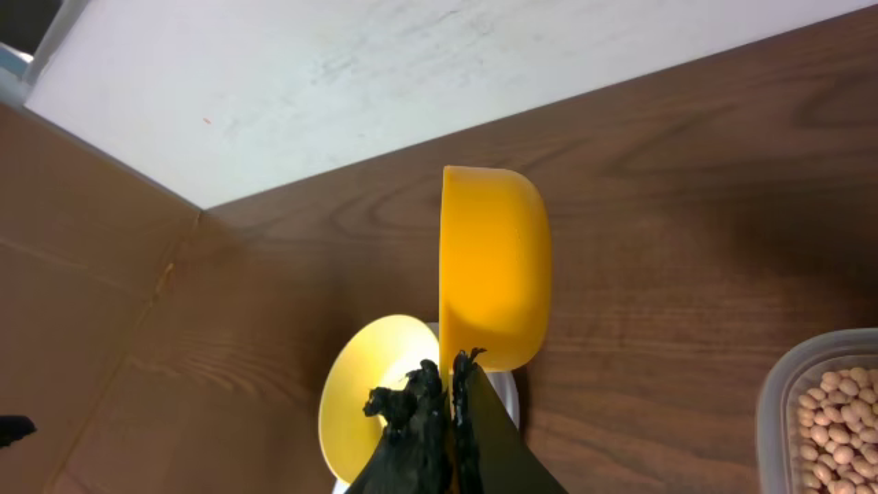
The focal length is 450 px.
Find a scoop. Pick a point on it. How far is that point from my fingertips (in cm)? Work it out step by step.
Where the fingertips would meet: at (433, 407), depth ≈ 9.5 cm
Scoop: at (495, 244), depth ≈ 11.2 cm
Forward = object depth − fingertip depth = 11.2 − 9.5 = 1.7 cm
Right of the fingertips ≈ 1.6 cm
Down from the fingertips ≈ -3.5 cm
Distance = √(forward² + right² + down²) = √(1.7² + 1.6² + (-3.5)²) = 4.2 cm
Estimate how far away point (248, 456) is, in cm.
49.8
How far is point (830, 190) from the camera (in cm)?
28.3
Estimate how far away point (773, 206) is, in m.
0.30
